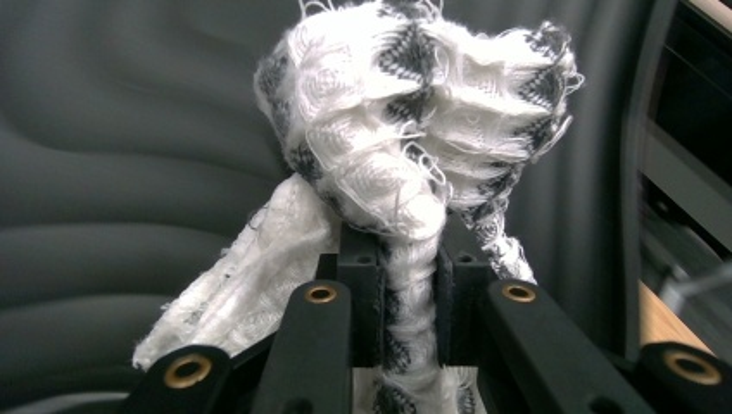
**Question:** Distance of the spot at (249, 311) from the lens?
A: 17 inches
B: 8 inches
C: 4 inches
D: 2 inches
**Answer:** C

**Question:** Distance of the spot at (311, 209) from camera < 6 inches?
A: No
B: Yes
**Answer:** B

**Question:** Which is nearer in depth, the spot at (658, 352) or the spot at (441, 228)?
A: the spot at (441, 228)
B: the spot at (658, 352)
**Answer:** B

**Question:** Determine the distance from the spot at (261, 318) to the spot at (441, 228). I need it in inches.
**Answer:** 2 inches.

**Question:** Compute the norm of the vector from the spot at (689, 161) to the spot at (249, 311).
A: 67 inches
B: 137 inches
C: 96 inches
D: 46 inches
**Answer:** A

